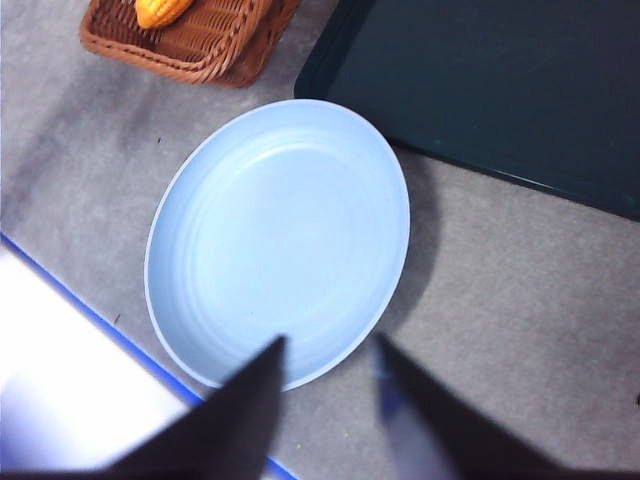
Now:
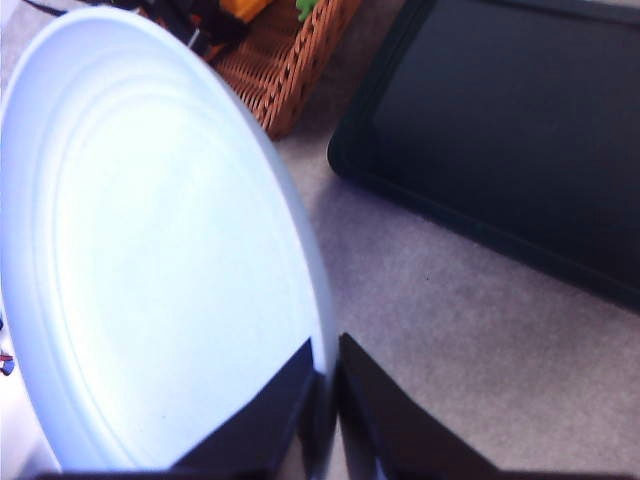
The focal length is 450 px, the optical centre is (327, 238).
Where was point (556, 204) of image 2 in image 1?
[510, 114]
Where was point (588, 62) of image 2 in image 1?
out of view
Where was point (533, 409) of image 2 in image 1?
[493, 303]
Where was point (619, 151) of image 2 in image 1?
[566, 61]
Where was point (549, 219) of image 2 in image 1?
[504, 128]
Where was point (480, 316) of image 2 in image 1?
[441, 224]
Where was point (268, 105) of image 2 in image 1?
[234, 34]
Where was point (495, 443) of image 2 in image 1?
[458, 340]
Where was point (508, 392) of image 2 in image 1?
[469, 291]
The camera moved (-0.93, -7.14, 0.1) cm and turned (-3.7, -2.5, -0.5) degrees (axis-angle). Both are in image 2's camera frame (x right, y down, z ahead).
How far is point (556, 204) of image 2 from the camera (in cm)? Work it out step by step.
Same point in image 1: (510, 114)
Lens distortion: small
Without the rotation = (510, 114) rotated by (3.7, 2.5, 0.5) degrees = (539, 81)
Parallax in y = 81 - 204 = -123 px
Pixels from centre = 81 - 238 = -157 px
Depth = (focal length * move down - pixels from centre * move ahead) / parallax = (450 * (-7.14) - (-157) * 0.1) / (-123) = (-3213 - (-15.7)) / (-123) = -3197.3 / (-123) = 26.0 cm
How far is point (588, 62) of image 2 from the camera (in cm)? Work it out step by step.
Same point in image 1: out of view, so can't triangulate
Estimated depth ~ 27.1 cm
